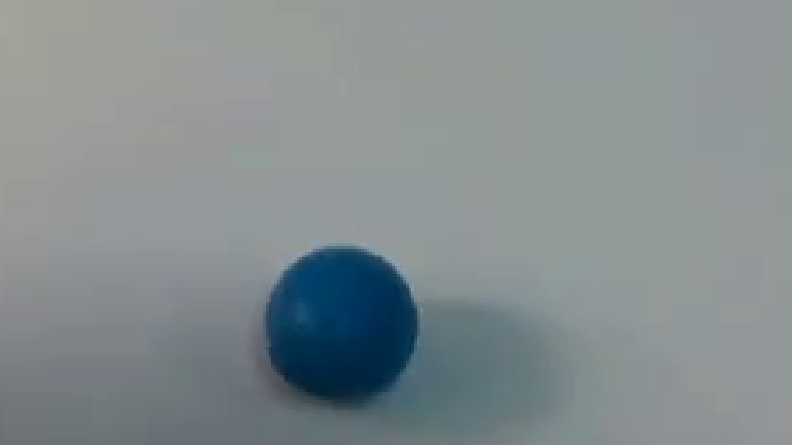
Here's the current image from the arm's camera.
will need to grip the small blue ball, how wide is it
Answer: About 1.6in across.
